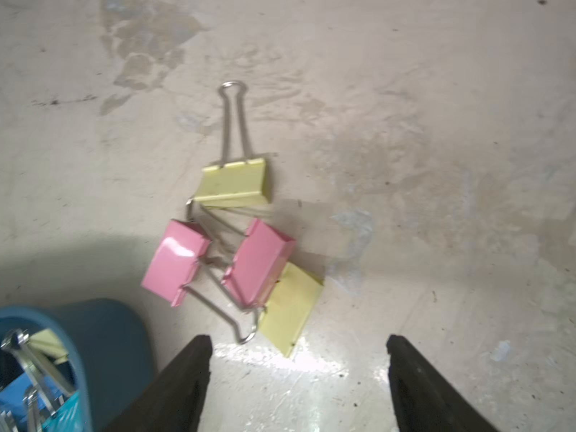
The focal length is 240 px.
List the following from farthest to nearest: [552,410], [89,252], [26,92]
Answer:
1. [26,92]
2. [89,252]
3. [552,410]

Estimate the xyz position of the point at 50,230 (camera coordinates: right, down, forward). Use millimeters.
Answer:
(-214, 13, 230)

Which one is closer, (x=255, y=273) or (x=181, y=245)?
(x=255, y=273)

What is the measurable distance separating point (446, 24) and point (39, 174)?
0.371m

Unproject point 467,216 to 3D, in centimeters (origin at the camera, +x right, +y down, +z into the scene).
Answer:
(13.0, 0.0, 17.0)

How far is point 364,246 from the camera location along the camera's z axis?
181mm

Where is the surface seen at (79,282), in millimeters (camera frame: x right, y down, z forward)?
(-181, 54, 221)

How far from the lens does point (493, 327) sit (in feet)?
0.534

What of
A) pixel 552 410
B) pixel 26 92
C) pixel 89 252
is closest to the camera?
pixel 552 410

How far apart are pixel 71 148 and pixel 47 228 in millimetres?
71

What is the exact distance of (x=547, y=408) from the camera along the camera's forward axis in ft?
0.504

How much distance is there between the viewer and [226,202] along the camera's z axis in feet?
0.609

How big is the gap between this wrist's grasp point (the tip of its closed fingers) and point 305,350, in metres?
0.099

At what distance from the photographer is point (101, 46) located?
23.2 cm

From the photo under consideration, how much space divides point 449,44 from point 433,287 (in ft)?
0.562

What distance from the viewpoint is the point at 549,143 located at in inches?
6.39

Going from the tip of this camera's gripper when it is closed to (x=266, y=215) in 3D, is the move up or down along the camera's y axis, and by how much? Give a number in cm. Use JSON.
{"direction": "up", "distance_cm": 5.1}

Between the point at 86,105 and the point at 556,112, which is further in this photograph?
the point at 86,105

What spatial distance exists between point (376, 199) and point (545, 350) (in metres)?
0.146

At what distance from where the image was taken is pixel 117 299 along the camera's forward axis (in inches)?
8.39

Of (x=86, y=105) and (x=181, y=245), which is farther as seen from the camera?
(x=86, y=105)

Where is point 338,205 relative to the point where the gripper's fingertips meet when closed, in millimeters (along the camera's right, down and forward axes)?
(35, -58, 91)

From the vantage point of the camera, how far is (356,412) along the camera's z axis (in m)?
0.174

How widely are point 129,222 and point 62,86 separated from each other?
142 millimetres

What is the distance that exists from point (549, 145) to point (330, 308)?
0.190 meters

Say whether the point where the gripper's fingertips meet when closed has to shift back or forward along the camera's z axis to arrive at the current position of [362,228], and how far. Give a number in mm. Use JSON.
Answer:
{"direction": "forward", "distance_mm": 87}

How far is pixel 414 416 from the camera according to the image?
7.7 cm
